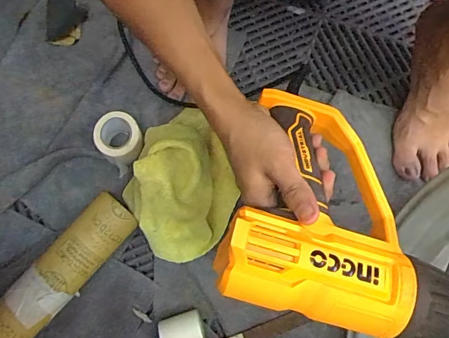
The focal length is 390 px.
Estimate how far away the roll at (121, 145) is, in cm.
53.0
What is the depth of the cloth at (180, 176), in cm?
49.5
